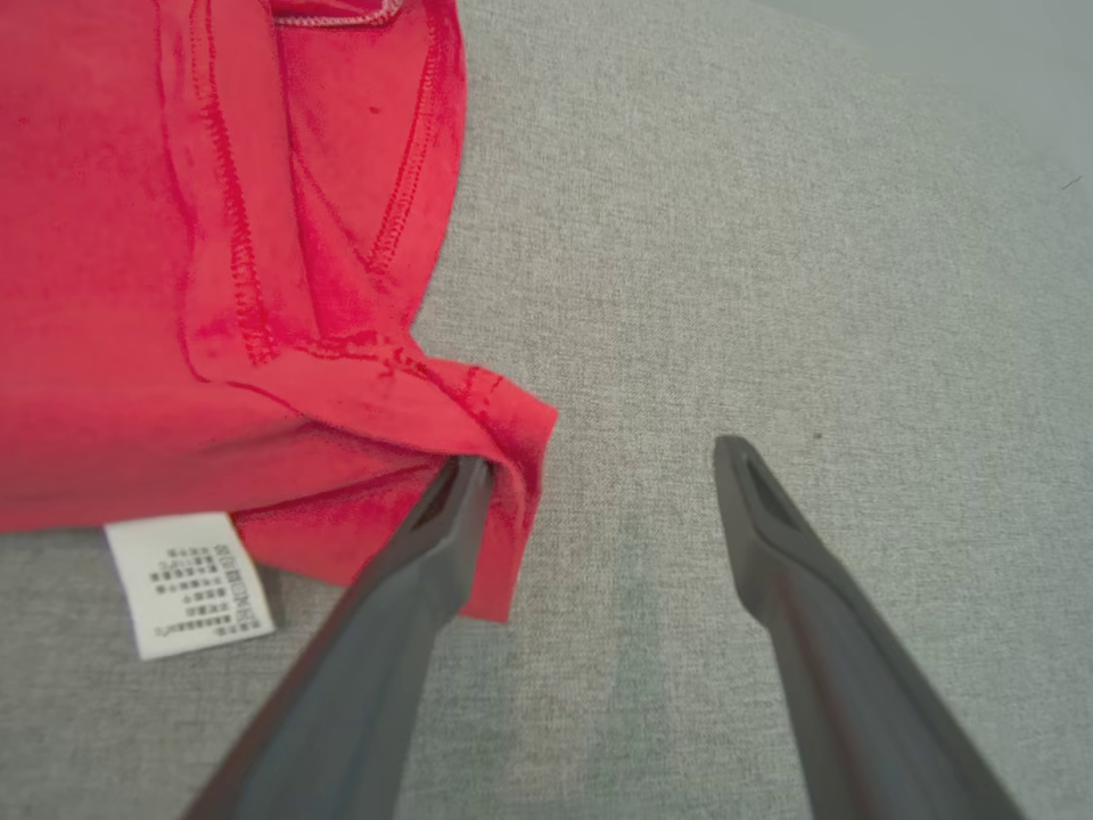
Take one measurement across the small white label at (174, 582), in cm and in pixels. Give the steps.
Actual size ≈ 2.5 cm
Edges: (127, 595), (250, 562)
Apparent size = √((250 − 127)² + (595 − 562)²) = 127 px
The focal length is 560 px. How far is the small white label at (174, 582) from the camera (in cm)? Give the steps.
Distance from the camera = focal length × actual size / apparent size = 560 × 2.5 / 127 = 11.0 cm
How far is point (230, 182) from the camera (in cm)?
13.5
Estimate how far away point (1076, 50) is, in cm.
50.7
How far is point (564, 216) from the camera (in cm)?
18.8
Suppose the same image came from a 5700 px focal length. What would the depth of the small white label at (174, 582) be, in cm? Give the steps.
Distance from the camera = focal length × actual size / apparent size = 5700 × 2.5 / 127 = 112.2 cm
